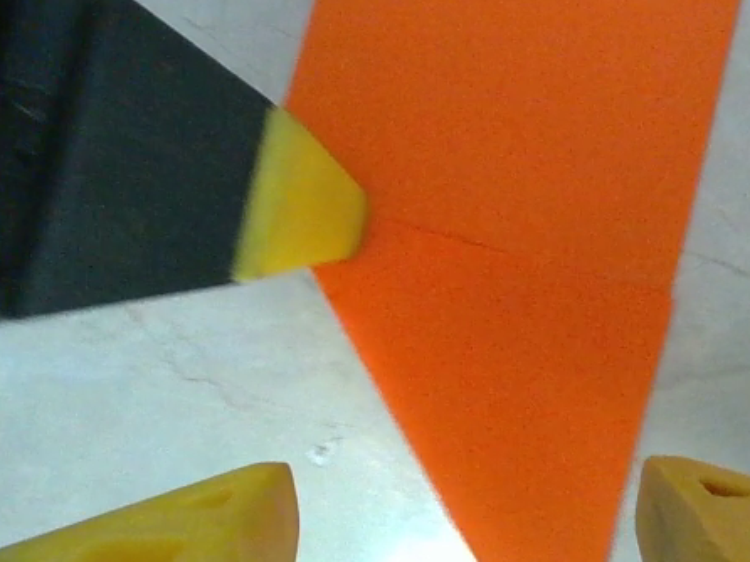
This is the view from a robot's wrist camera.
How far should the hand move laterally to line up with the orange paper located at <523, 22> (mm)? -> Right: 16 mm.
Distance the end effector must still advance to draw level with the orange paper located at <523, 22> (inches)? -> 4.4 in.
